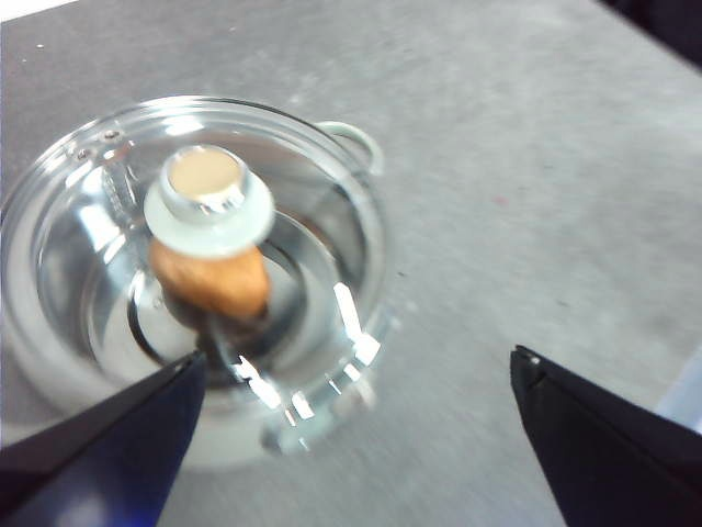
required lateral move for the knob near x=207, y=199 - left
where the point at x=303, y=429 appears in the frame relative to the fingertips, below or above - below
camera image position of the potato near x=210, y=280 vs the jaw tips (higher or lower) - higher
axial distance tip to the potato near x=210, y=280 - 20 cm
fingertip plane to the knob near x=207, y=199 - 14 cm
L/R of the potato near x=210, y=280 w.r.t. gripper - left
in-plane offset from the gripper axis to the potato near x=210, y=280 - left: 10 cm / down: 6 cm
